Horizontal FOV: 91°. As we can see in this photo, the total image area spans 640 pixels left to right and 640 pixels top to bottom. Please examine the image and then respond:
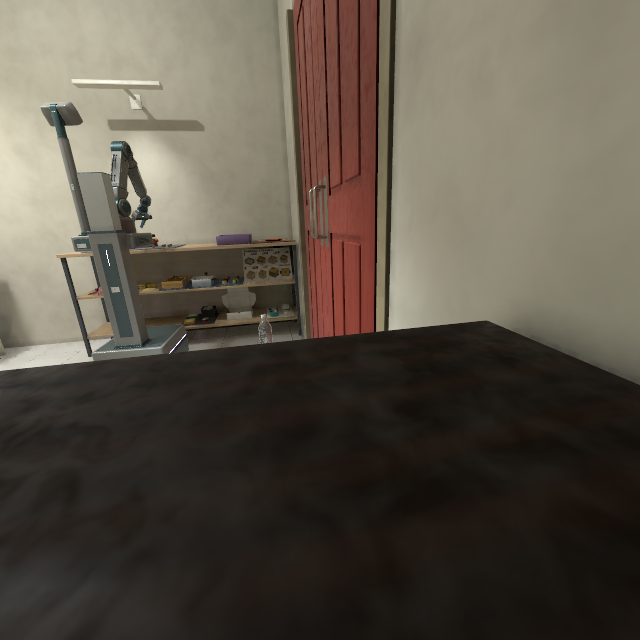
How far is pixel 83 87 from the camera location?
217.0 cm

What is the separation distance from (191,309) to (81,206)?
1.320 metres

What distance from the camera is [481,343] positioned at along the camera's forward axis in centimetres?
31.8

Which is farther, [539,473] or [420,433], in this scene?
[420,433]

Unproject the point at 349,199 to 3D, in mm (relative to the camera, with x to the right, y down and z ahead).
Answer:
(91, -370, 964)

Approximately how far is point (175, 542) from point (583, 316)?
1.191 feet

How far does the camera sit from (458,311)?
491mm

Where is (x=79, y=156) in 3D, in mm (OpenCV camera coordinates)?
(-1932, -1313, 2523)

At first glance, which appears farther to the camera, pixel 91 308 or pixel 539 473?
pixel 91 308

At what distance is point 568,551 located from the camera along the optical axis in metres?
0.120

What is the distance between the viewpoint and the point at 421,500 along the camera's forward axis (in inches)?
5.70

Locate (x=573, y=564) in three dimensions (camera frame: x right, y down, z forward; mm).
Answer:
(93, 90, 116)

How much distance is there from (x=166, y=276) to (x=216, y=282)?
538 mm

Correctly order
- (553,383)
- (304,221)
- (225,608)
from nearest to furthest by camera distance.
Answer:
(225,608), (553,383), (304,221)

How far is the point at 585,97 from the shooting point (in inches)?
10.88

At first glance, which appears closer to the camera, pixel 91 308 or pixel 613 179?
pixel 613 179

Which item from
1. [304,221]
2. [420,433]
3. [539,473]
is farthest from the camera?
[304,221]

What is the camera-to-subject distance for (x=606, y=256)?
271 mm

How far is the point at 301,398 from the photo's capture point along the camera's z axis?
0.233 m

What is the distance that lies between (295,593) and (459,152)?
0.524m

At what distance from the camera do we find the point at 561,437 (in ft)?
0.594

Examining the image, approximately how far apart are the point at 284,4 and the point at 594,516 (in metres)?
2.940

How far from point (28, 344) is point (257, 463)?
147.60 inches
